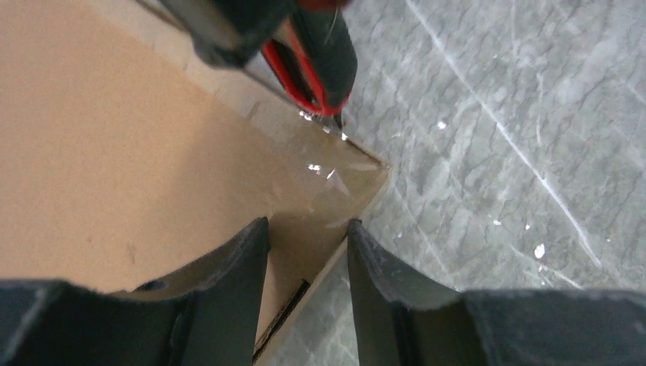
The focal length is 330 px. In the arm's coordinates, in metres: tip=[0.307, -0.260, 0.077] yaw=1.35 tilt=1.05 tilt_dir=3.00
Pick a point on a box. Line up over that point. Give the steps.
Box: pixel (155, 152)
Going straight down, the gripper lands at: (308, 223)
Error right in the picture ≈ -0.078 m
Error up in the picture ≈ 0.035 m
Picture right, in the arm's axes = (cos(yaw), sin(yaw)) = (cos(1.35), sin(1.35)) = (0.219, 0.976)
Picture up, in the arm's axes = (-sin(yaw), cos(yaw)) = (-0.976, 0.219)
Move = error right × picture right + error up × picture up = -0.078 × (0.219, 0.976) + 0.035 × (-0.976, 0.219) = (-0.051, -0.068) m
New position = tip + move = (0.307, -0.260) + (-0.051, -0.068) = (0.256, -0.328) m
Length of the move = √((-0.051)² + (-0.068)²) = 0.085 m
Lined up before the move (within 0.02 m)? 0.085 ≥ 0.02, so no
